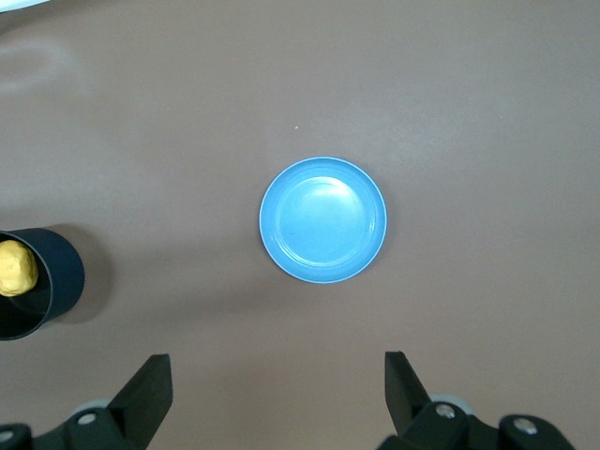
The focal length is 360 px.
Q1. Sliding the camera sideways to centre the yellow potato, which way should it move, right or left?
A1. left

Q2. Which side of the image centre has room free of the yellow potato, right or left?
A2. right

